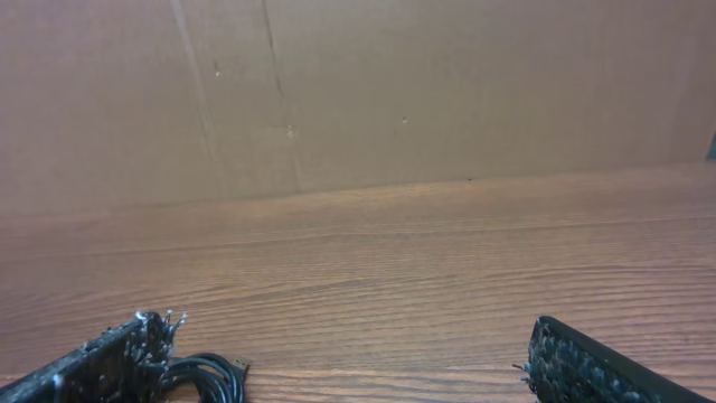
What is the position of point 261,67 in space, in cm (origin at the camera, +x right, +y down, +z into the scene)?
(-14.8, -20.9, 57.4)

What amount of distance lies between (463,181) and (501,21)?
0.803ft

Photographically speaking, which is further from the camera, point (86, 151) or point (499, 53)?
point (86, 151)

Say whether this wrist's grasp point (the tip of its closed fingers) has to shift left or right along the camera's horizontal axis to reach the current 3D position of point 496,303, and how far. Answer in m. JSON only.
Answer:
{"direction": "right", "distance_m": 0.137}

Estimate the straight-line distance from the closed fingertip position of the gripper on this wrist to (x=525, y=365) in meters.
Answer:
0.252

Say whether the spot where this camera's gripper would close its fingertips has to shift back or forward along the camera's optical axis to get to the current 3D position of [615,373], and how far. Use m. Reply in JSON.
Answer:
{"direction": "back", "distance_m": 0.030}

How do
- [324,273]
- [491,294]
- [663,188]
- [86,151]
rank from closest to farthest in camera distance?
[491,294], [324,273], [663,188], [86,151]

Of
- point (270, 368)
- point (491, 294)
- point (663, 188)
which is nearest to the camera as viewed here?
point (270, 368)

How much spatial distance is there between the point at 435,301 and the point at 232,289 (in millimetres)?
233

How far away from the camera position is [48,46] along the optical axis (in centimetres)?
58.6

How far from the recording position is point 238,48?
0.565m

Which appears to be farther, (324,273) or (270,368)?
(324,273)

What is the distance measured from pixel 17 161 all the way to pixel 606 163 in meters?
1.054

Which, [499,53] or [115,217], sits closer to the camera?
[499,53]

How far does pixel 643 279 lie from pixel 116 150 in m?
0.794

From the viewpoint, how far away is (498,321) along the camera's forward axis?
12.98 inches

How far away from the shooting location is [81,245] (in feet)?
1.900

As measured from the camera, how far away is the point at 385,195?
0.602 meters

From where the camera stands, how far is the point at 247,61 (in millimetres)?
571

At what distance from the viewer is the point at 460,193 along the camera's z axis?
1.885 ft

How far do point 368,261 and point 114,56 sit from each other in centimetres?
53.0

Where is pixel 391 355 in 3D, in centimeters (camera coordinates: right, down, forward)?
(3.1, 13.4, 31.2)

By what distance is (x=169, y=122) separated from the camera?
624mm

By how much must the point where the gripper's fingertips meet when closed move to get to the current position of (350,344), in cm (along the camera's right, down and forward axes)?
(-0.3, 9.6, 23.4)

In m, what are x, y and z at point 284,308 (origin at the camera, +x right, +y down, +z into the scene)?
(-0.074, 0.115, 0.384)

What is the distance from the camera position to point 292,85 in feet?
1.908

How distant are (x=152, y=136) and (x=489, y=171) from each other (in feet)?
1.927
